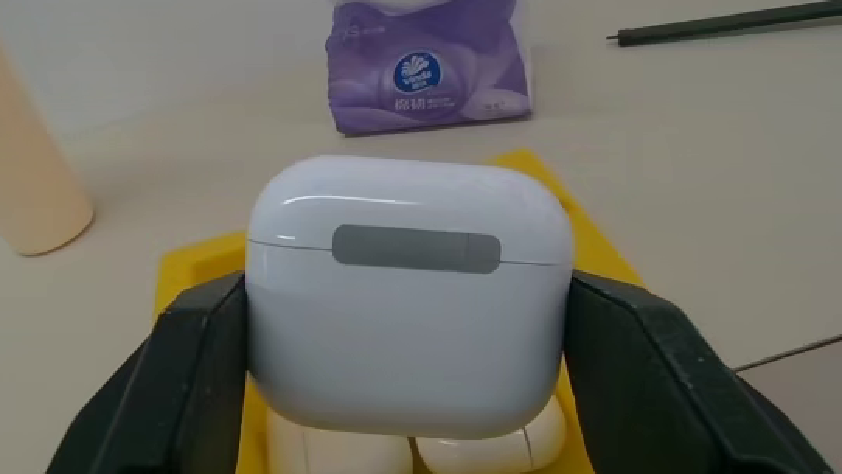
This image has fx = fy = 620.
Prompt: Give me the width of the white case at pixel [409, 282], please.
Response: 4.7 cm

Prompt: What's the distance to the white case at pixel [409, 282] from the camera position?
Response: 8.9 cm

